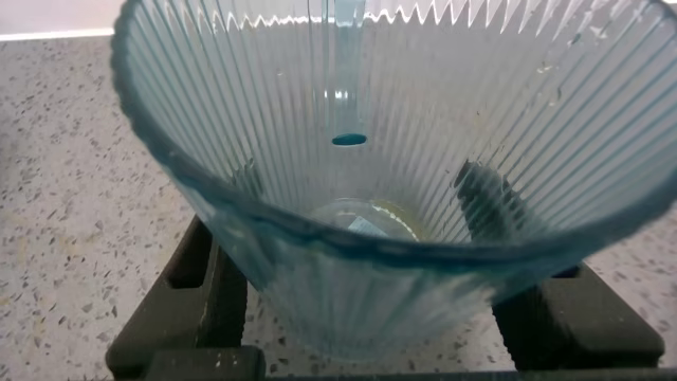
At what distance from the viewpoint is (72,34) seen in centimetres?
23.6

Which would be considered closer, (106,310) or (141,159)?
(106,310)

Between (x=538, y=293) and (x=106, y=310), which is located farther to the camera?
(x=106, y=310)

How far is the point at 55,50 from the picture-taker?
22.9cm

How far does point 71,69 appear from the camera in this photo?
8.64 inches

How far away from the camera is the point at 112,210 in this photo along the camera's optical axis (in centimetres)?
16.7

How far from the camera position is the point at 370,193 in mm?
146

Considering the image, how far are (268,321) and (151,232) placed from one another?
0.233 feet

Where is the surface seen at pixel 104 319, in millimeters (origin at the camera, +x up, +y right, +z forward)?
(-54, -94, 140)

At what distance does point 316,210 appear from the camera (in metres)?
0.152

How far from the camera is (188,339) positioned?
0.212ft

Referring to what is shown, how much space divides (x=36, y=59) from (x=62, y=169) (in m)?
0.103

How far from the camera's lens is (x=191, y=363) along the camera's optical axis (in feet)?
0.193

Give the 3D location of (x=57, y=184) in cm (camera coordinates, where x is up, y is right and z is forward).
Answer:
(0.2, -14.1, 17.4)

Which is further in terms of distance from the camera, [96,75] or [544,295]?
[96,75]

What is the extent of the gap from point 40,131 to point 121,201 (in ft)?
0.247

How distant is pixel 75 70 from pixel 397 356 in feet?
0.833
